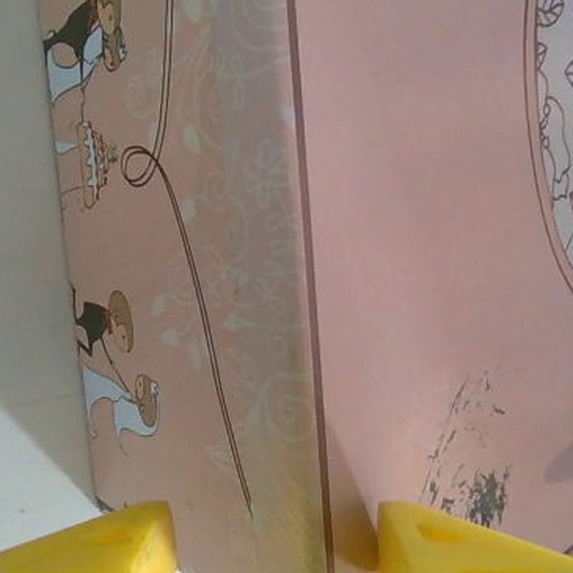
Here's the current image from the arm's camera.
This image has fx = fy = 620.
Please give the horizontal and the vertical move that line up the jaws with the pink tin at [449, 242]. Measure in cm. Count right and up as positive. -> [+2.9, +3.7]
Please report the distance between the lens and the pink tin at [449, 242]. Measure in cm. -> 10.2
